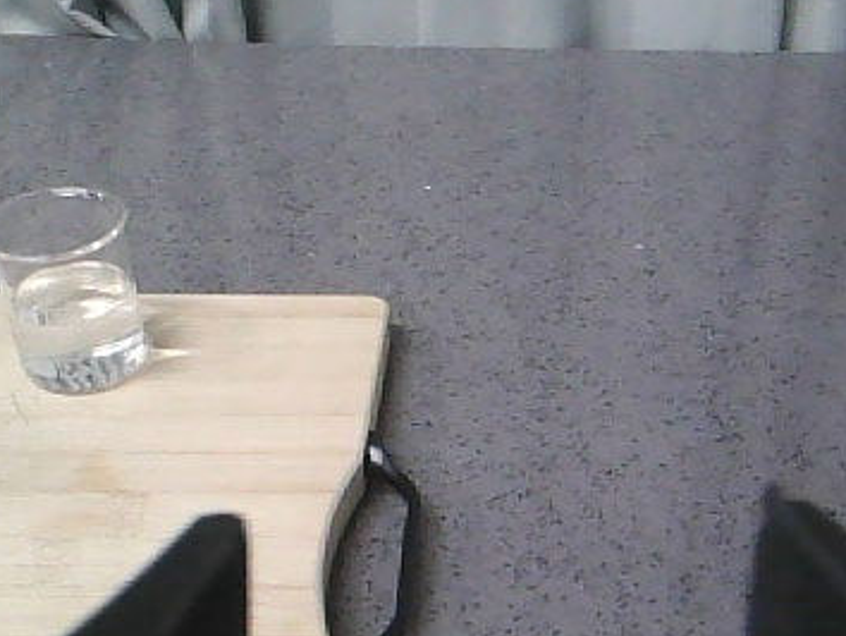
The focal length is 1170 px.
How far in the gripper's pointing direction does the black metal handle at (371, 570) lie beyond the fingertips?
A) 478 mm B) 2162 mm C) 1016 mm D) 225 mm
-> D) 225 mm
how much to nudge the hand left or right for the black metal handle at (371, 570)
A) left 44 mm B) right 44 mm
-> A) left 44 mm
